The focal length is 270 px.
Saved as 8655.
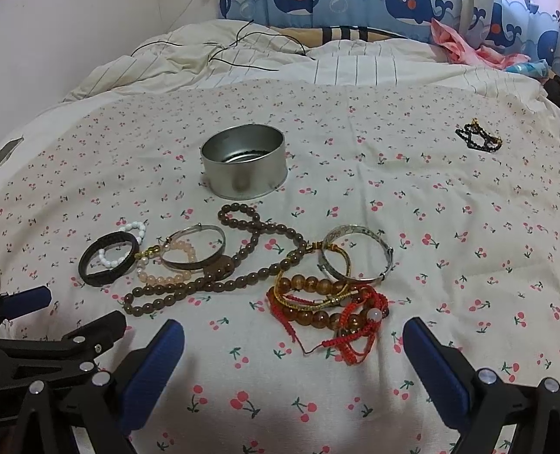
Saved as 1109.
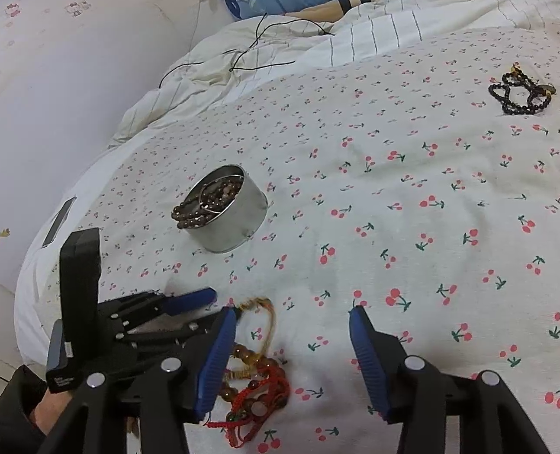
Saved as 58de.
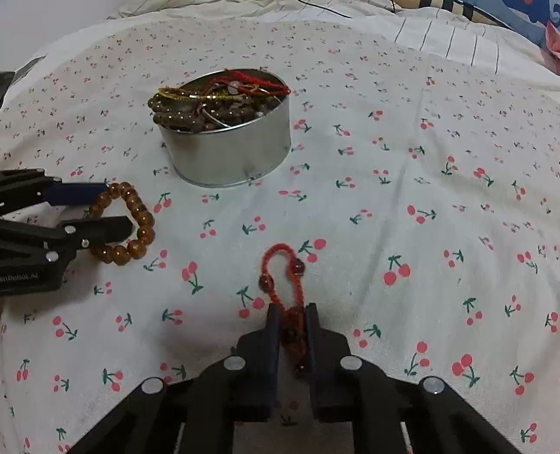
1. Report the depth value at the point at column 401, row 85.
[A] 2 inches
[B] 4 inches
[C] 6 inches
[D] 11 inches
[D] 11 inches
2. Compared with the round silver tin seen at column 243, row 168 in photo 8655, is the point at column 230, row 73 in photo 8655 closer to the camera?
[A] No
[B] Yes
[A] No
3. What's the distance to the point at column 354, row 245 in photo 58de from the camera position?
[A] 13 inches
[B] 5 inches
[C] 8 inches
[B] 5 inches
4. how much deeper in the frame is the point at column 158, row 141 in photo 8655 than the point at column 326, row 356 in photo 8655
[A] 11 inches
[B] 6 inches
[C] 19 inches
[A] 11 inches
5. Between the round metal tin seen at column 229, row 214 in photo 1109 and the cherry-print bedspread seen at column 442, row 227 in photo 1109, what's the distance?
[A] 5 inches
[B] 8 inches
[B] 8 inches
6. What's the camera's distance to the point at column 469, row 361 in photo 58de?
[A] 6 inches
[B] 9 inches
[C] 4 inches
[C] 4 inches
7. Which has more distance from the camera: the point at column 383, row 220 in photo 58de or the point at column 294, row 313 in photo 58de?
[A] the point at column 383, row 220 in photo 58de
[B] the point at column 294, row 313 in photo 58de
[A] the point at column 383, row 220 in photo 58de
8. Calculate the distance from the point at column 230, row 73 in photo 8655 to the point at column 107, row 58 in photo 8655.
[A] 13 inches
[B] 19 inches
[B] 19 inches
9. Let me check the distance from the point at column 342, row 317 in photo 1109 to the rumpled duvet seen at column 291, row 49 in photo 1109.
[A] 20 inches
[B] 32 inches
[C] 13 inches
[B] 32 inches
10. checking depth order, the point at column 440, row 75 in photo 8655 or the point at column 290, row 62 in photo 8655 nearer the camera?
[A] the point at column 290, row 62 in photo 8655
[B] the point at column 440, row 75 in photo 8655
[B] the point at column 440, row 75 in photo 8655
